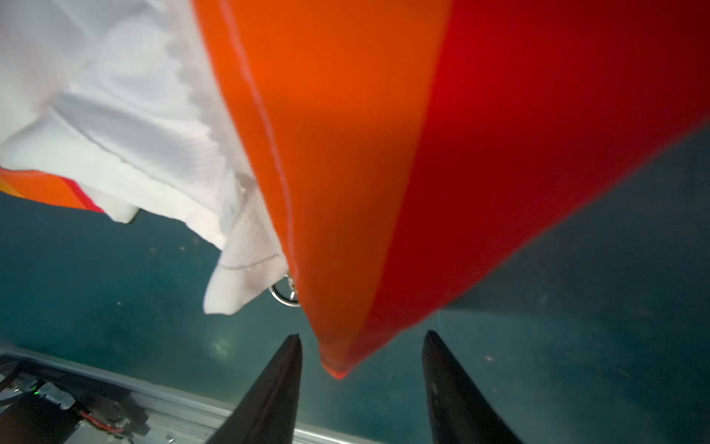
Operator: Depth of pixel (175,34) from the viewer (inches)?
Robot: 2.4
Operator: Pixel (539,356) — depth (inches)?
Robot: 4.0
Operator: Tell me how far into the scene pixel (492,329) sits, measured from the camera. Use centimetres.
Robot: 10.1
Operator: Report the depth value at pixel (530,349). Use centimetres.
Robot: 10.1
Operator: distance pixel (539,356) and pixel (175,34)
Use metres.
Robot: 0.158
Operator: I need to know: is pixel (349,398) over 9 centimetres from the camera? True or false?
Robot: true
